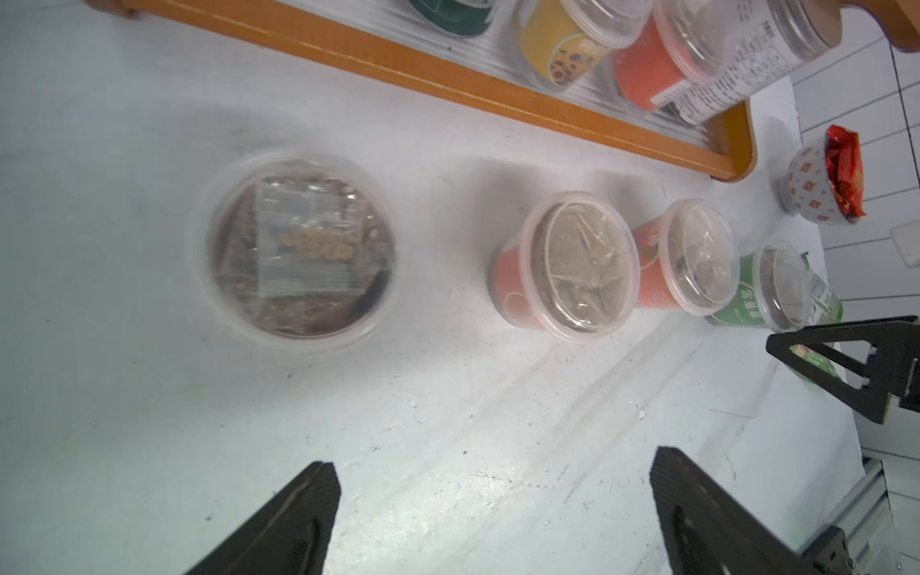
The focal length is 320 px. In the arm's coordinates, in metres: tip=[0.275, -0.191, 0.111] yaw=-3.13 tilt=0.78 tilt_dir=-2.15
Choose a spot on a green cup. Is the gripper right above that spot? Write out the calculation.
Green cup: at (769, 285)
Spot straight below the gripper: (389, 412)
Gap right in the image ≈ 0.294 m
Gap up in the image ≈ 0.079 m
Image right, in the arm's axes = (cos(yaw), sin(yaw)) = (cos(-3.13), sin(-3.13)) = (-1.000, -0.012)
Image up, in the arm's axes = (-sin(yaw), cos(yaw)) = (0.012, -1.000)
Move = gap right · image right + gap up · image up = 0.294 · (-1.000, -0.012) + 0.079 · (0.012, -1.000) = (-0.293, -0.083) m
Goal = tip + move = (0.275, -0.191) + (-0.293, -0.083) = (-0.018, -0.274) m
Length of the move = √((-0.293)² + (-0.083)²) = 0.305 m
Lined up (within 0.02 m)? 0.305 ≥ 0.02, so no
